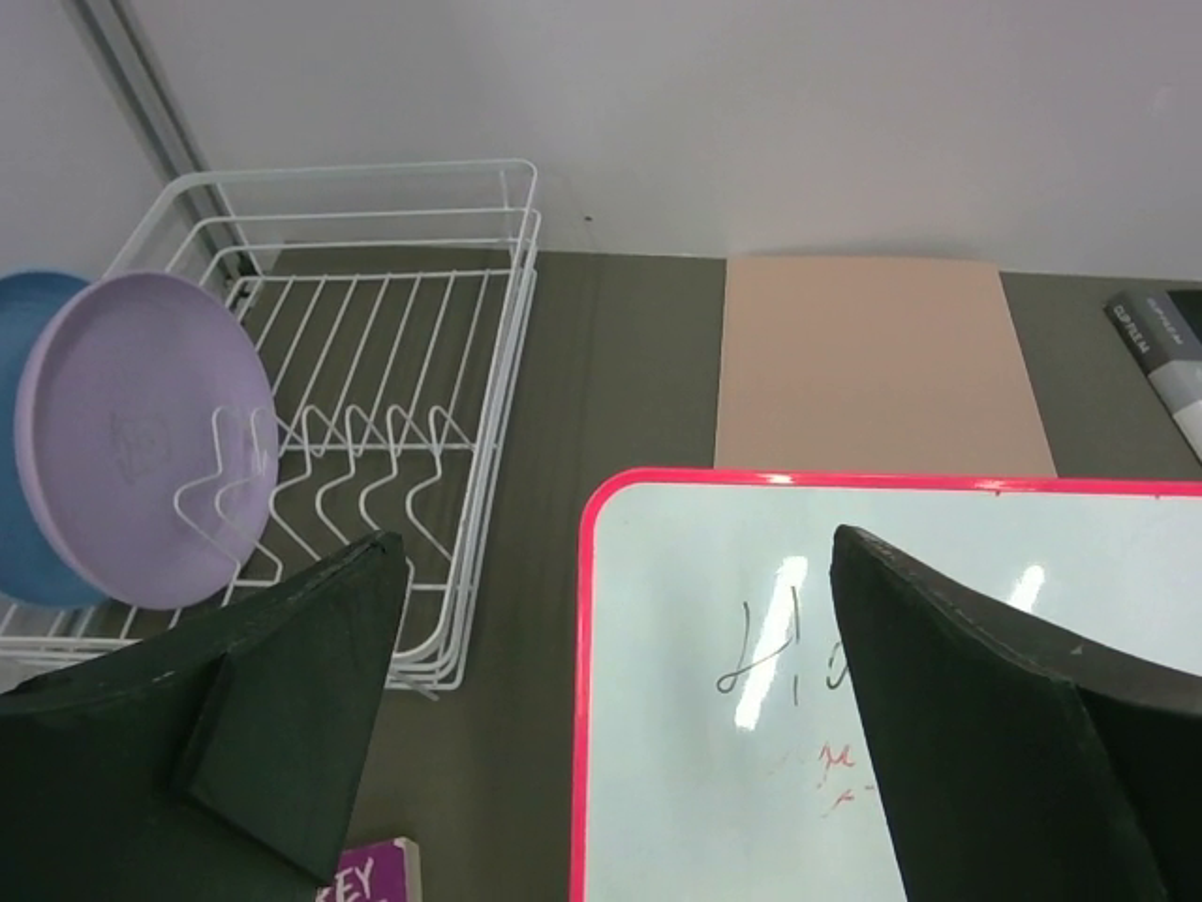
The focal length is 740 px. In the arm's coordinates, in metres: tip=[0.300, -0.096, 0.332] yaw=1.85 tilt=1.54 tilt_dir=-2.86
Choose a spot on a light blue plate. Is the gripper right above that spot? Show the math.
Light blue plate: pixel (34, 577)
Going straight down, the gripper lands at: (604, 778)
Error right in the image ≈ -0.315 m
Error up in the image ≈ 0.113 m
Image right, in the arm's axes = (cos(yaw), sin(yaw)) = (cos(1.85), sin(1.85)) = (-0.276, 0.961)
Image up, in the arm's axes = (-sin(yaw), cos(yaw)) = (-0.961, -0.276)
Move = error right × image right + error up × image up = -0.315 × (-0.276, 0.961) + 0.113 × (-0.961, -0.276) = (-0.022, -0.334) m
Target = tip + move = (0.300, -0.096) + (-0.022, -0.334) = (0.278, -0.430) m
Distance to move = √((-0.022)² + (-0.334)²) = 0.335 m
Lined up (within 0.02 m)? 0.335 ≥ 0.02, so no
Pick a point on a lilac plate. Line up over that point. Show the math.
Lilac plate: pixel (132, 367)
Going straight down, the gripper lands at: (604, 778)
Error right in the image ≈ -0.279 m
Error up in the image ≈ 0.222 m
Image right, in the arm's axes = (cos(yaw), sin(yaw)) = (cos(1.85), sin(1.85)) = (-0.276, 0.961)
Image up, in the arm's axes = (-sin(yaw), cos(yaw)) = (-0.961, -0.276)
Move = error right × image right + error up × image up = -0.279 × (-0.276, 0.961) + 0.222 × (-0.961, -0.276) = (-0.136, -0.329) m
Target = tip + move = (0.300, -0.096) + (-0.136, -0.329) = (0.164, -0.425) m
Distance to move = √((-0.136)² + (-0.329)²) = 0.356 m
Lined up already (within 0.02 m)? 0.356 ≥ 0.02, so no
